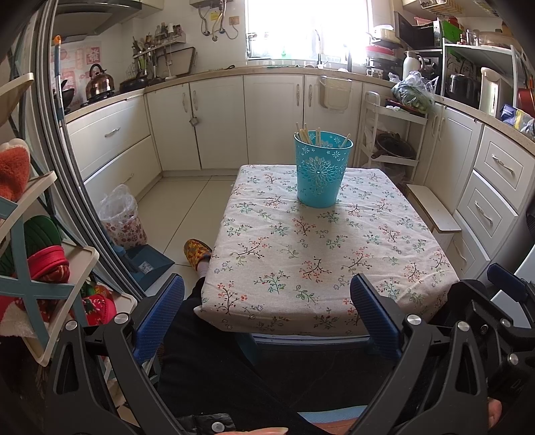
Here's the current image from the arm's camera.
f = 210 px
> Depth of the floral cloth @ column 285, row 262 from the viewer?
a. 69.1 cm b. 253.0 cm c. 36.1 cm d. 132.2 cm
c.
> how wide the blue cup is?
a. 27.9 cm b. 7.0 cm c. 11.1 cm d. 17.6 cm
c.
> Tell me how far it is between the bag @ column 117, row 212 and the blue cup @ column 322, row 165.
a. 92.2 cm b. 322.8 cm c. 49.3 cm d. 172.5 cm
a.
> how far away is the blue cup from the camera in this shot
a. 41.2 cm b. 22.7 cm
a.
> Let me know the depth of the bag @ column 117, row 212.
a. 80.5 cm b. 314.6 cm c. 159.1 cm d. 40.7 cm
a.
